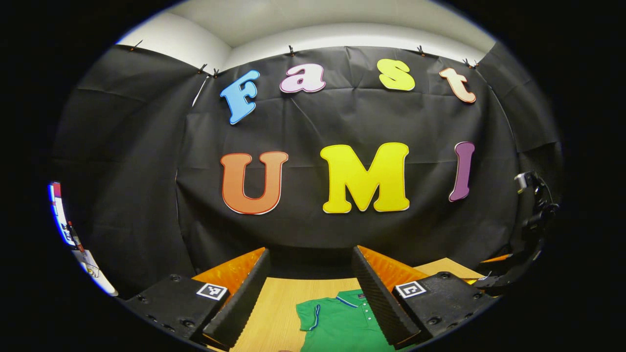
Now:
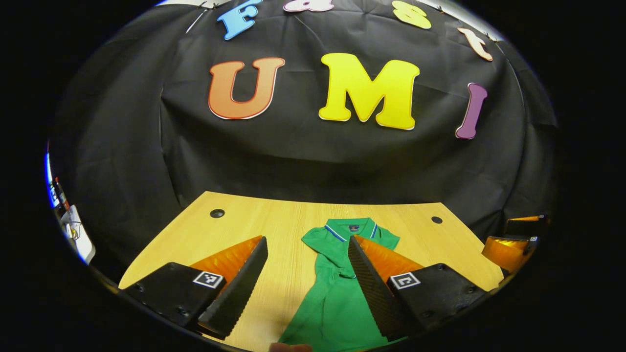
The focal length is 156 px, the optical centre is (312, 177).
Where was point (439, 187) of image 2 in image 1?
[442, 246]
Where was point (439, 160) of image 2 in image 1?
[438, 223]
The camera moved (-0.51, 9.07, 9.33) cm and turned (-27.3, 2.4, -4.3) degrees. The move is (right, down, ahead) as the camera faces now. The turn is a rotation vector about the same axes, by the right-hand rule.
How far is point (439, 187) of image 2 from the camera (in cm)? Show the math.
Match in image 1: (442, 246)
Lens distortion: too large to triangulate
Estimated depth ~ 53.3 cm
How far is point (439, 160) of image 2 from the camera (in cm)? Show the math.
Match in image 1: (438, 223)
Lens distortion: too large to triangulate
Estimated depth ~ 49.4 cm
